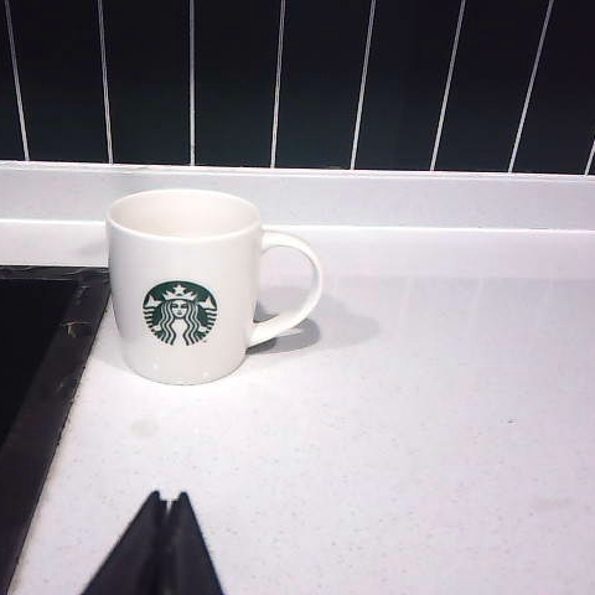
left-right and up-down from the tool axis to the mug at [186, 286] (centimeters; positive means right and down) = [-1.6, 6.5]
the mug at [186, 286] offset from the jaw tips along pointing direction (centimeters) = 18.5
